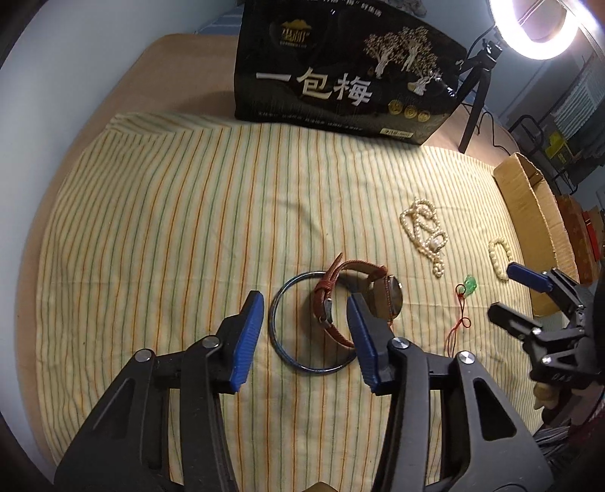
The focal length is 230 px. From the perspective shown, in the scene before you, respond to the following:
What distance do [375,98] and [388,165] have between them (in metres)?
0.07

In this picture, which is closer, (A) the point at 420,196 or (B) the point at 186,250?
(B) the point at 186,250

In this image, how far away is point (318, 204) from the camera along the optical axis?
183 millimetres

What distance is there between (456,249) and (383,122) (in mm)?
152

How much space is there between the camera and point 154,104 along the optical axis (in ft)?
0.64

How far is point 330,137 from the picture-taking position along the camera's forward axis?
216 millimetres

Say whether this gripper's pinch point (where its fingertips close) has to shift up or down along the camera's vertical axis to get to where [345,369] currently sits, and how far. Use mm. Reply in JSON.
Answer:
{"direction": "down", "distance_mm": 53}

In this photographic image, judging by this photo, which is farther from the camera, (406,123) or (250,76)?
(406,123)

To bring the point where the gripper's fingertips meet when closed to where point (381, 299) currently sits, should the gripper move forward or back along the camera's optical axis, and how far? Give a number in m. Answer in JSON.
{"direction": "forward", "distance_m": 0.019}

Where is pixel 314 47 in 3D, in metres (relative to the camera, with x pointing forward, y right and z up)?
(0.151, 0.010, 0.164)

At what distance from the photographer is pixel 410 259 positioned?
0.600 feet

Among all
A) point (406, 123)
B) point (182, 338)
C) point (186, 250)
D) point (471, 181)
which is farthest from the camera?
point (471, 181)

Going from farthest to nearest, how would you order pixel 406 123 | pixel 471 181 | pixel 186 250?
pixel 471 181
pixel 406 123
pixel 186 250

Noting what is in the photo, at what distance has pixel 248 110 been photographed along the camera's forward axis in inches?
7.81

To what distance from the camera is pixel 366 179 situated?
0.21 m

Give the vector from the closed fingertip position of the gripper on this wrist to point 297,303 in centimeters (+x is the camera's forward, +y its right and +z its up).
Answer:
(1.9, -0.3, -0.8)

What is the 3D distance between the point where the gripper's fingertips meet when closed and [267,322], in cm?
3.0

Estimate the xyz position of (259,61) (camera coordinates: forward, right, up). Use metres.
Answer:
(0.151, -0.037, 0.148)

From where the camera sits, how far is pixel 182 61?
0.796ft

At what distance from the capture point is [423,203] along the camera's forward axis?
8.49 inches

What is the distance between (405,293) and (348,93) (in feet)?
0.61

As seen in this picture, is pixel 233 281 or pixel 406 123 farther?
pixel 406 123

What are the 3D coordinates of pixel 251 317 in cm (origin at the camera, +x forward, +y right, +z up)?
(9.7, -2.3, -3.4)

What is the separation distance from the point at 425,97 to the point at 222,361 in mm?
280

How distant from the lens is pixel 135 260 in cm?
13.2

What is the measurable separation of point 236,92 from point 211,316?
187mm

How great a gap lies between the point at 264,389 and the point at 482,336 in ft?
0.69
